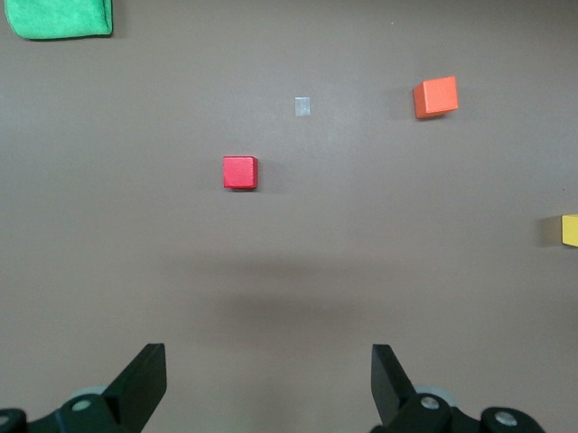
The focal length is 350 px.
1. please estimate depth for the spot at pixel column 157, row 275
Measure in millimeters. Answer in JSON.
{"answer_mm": 624}
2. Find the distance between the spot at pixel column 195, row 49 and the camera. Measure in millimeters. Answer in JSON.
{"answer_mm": 574}
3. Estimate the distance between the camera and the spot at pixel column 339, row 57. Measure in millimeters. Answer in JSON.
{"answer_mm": 570}
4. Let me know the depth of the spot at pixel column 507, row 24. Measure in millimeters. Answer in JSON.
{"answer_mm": 558}
